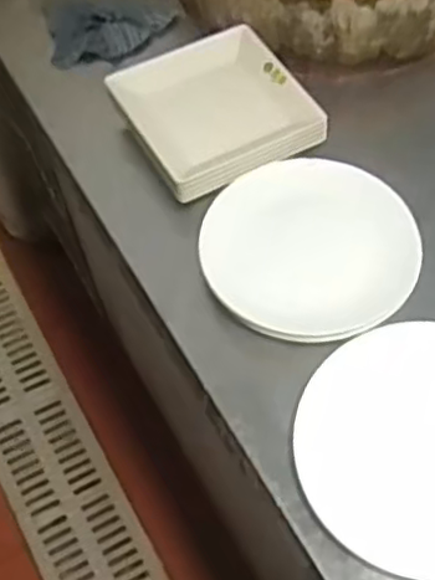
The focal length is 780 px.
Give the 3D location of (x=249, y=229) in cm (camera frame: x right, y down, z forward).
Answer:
(3.4, -6.3, 83.5)

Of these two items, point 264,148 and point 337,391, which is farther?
point 264,148

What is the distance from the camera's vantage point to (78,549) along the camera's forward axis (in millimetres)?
1523

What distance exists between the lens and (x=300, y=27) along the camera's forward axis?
3.142 feet

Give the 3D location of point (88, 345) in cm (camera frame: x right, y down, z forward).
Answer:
(-27.8, 12.4, 173.7)

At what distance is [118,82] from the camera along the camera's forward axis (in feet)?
3.156

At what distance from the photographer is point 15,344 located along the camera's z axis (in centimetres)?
183.1

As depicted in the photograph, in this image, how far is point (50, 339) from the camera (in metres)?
1.805

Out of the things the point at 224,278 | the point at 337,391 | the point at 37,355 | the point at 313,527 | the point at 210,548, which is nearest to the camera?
the point at 313,527

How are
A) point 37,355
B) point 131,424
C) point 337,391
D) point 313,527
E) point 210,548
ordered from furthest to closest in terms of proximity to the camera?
point 37,355
point 131,424
point 210,548
point 337,391
point 313,527

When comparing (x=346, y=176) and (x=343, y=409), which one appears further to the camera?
(x=346, y=176)

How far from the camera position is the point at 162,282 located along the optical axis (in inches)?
32.90

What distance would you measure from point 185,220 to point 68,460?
90.1 centimetres

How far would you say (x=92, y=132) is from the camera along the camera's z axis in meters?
0.958

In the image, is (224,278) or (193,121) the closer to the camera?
(224,278)

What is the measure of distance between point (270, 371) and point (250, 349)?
34 millimetres

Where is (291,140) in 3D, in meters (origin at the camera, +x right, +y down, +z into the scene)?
(0.084, -0.165, 0.886)

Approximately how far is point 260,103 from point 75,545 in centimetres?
95.9

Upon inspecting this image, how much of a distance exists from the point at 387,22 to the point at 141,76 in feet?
0.982

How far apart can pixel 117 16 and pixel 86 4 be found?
4.9 cm

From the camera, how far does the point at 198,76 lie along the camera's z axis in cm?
99.2

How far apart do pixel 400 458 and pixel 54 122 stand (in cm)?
56.4

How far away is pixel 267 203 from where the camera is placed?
844 mm
